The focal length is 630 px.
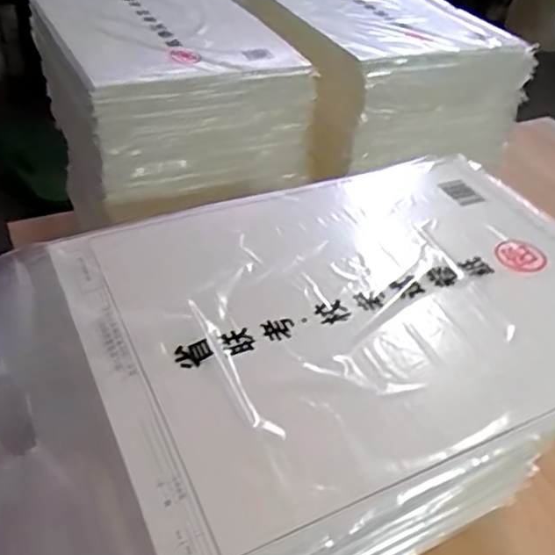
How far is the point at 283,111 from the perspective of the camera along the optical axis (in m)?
0.774

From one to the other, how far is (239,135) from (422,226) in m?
0.343

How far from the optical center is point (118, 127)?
684 mm

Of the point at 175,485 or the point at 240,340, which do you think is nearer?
the point at 175,485

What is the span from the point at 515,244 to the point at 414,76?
0.384 m

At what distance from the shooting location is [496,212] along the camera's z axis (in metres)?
0.517

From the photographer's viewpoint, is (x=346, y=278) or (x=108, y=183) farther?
(x=108, y=183)

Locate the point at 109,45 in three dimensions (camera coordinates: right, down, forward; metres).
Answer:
(-0.219, -0.303, 0.811)

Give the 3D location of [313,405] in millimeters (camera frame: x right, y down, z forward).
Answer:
(21, 73, 362)

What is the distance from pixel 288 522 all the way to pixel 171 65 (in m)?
0.588

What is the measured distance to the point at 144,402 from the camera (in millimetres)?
353

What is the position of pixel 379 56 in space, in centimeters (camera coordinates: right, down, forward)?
(13.3, -28.7, 80.9)

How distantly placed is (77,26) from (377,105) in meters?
0.398

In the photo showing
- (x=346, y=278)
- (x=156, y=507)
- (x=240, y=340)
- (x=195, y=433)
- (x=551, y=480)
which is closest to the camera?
(x=156, y=507)

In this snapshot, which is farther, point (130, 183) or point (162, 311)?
point (130, 183)

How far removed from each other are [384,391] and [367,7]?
2.476 ft

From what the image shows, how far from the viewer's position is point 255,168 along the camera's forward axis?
813mm

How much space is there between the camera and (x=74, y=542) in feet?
1.014

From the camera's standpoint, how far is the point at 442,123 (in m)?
0.869

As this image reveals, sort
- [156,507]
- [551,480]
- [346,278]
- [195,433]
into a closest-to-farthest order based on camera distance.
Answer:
[156,507]
[195,433]
[346,278]
[551,480]

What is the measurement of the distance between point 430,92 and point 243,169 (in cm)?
26.3

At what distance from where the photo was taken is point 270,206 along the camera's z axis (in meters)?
0.495

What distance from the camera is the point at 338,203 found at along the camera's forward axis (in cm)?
51.2
